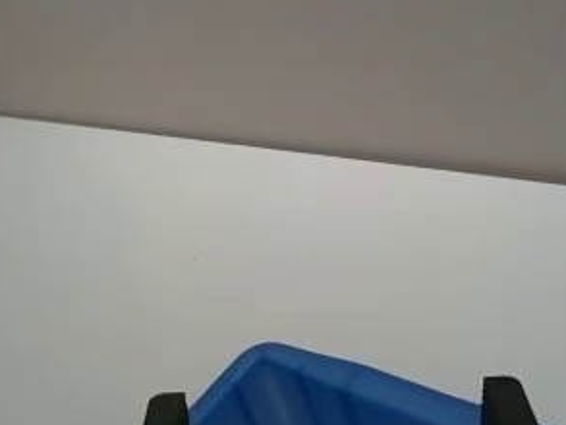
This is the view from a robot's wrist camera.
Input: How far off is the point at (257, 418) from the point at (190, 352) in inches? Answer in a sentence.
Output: It comes to 5.4in.
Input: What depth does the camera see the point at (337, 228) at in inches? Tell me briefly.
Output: Somewhere near 20.4in.
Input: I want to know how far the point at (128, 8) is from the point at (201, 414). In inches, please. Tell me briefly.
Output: Approximately 17.1in.
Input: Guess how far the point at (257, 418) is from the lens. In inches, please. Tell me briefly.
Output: Depth: 13.0in.
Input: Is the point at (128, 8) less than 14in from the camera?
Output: no
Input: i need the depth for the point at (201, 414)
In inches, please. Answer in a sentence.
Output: The camera is 12.1in from the point at (201, 414).
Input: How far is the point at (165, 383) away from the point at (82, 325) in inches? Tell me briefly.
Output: Straight line: 3.9in.
